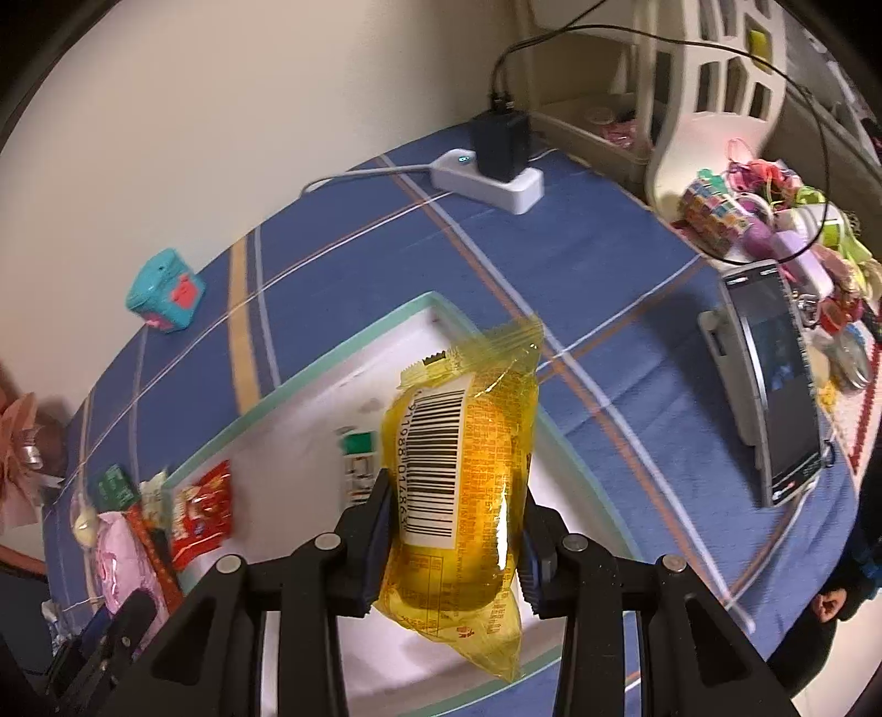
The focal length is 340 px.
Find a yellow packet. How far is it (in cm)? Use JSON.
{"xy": [457, 427], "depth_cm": 9.2}
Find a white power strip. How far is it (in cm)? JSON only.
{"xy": [455, 170], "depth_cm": 29.4}
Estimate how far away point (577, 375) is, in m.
0.215
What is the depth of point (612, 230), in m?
0.263
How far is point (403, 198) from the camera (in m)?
0.330
